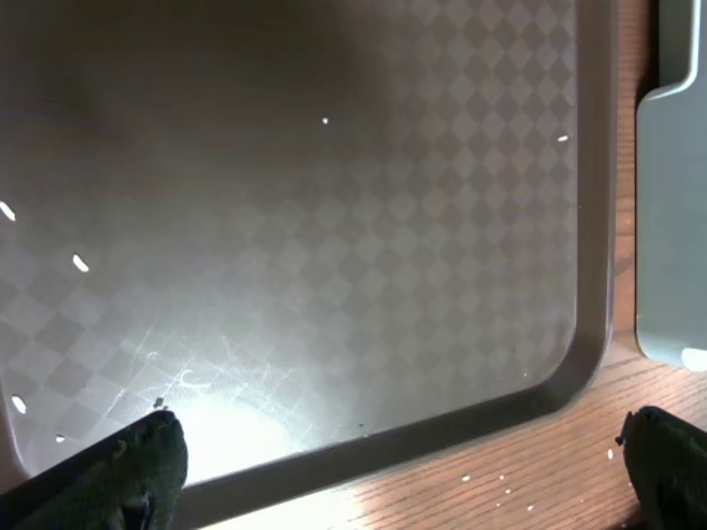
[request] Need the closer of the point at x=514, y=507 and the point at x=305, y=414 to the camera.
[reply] The point at x=305, y=414
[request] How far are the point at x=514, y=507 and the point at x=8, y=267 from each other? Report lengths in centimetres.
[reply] 28.2 cm
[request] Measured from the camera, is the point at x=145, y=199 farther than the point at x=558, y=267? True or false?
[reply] False
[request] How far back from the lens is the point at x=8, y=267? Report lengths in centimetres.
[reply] 17.8 cm
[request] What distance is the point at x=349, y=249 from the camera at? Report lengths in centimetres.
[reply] 21.9 cm
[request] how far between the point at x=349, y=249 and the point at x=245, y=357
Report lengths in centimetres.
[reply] 6.5 cm
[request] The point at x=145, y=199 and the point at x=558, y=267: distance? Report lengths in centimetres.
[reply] 21.0 cm
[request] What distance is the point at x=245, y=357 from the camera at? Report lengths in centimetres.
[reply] 21.0 cm
